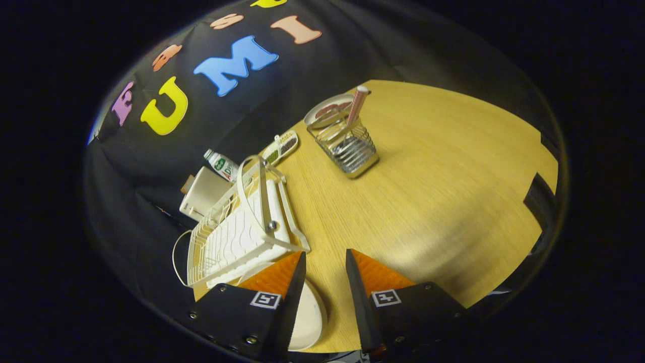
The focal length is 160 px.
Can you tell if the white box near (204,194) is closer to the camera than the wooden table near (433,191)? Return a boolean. false
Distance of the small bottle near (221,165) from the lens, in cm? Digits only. 42.8
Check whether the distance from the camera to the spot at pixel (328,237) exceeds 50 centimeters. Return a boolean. false
